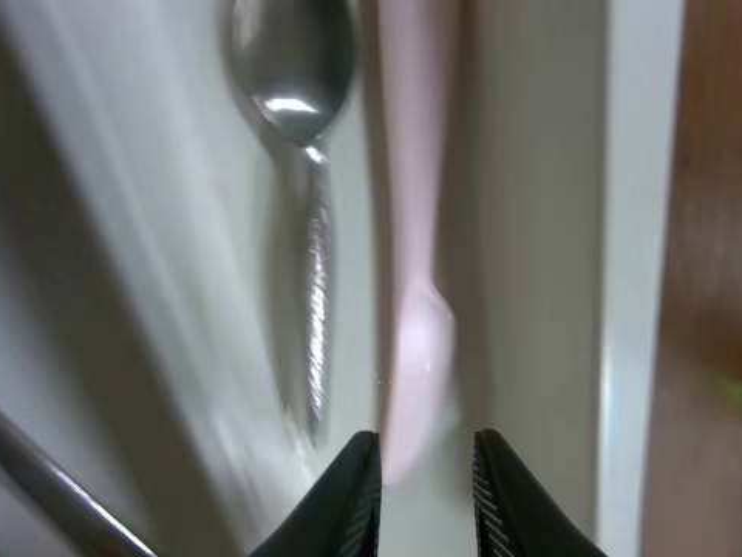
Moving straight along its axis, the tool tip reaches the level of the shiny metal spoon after 6.2 cm.
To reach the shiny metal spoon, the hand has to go left.
